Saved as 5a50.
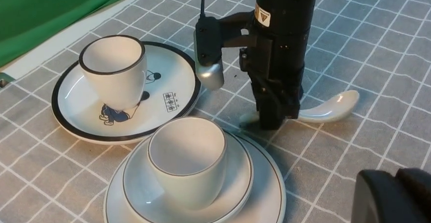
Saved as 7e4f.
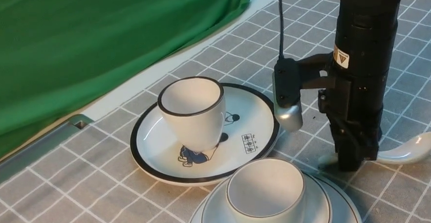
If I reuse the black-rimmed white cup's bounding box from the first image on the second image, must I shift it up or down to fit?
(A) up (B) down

(B) down

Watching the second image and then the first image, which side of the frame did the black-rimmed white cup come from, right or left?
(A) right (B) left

(A) right

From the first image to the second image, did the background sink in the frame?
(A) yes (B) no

(A) yes

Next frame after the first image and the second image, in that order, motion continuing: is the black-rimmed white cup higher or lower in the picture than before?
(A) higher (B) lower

(B) lower

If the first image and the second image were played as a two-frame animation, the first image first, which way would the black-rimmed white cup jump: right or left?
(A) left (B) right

(B) right

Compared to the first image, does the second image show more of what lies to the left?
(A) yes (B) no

(A) yes

